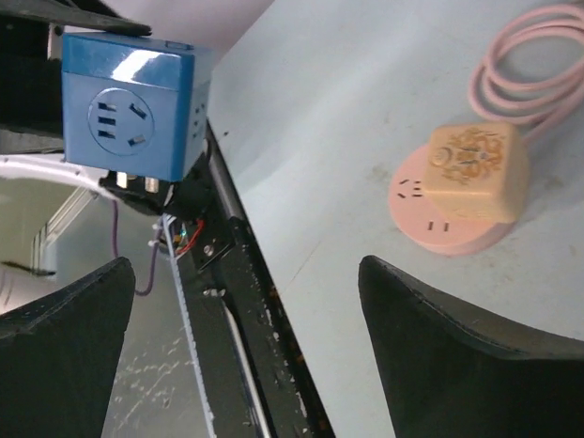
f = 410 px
Operator: Measured only along the gripper's pointing direction, how far away from the fingertips is the socket seen at column 449, row 236 (inches)?
Robot: approximately 4.4 inches
Operator: Left or right of the gripper: the socket seen at column 449, row 236?
Robot: right
